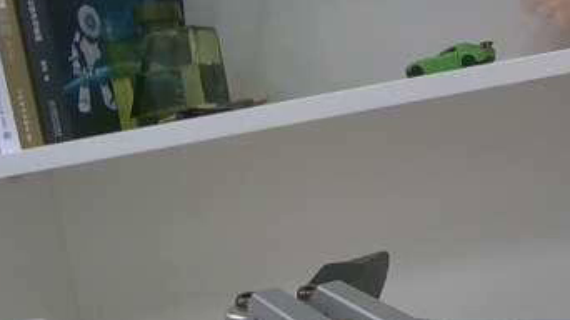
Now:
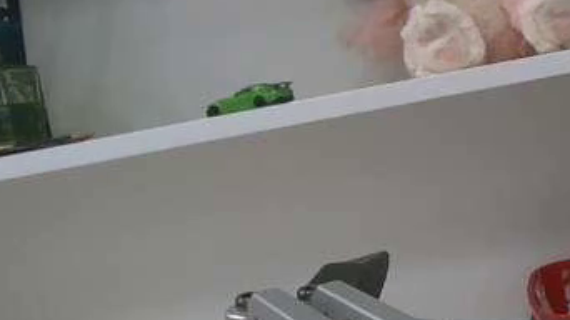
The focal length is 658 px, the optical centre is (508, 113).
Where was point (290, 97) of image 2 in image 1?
[493, 57]
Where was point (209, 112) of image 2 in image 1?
[408, 72]
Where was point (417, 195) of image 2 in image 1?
out of view
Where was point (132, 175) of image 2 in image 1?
[293, 144]
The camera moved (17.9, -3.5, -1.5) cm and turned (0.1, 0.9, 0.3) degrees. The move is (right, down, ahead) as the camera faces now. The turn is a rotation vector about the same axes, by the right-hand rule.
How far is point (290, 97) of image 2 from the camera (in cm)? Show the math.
Match in image 1: (493, 57)
Lens distortion: small
With the camera's turn undone = (493, 57) rotated by (-0.1, -0.9, -0.3) degrees = (482, 58)
Parallax in x = 482 - 290 = 192 px
Pixels from centre = 482 - 508 = -26 px
Depth = (focal length * move right - pixels from centre * move ahead) / parallax = (658 * 17.9 - (-26) * (-1.5)) / 192 = (11778.2 - 39) / 192 = 11739.2 / 192 = 61.1 cm
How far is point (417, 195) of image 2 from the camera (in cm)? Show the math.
Match in image 1: out of view, so can't triangulate
Depth by eye ~ 75.6 cm
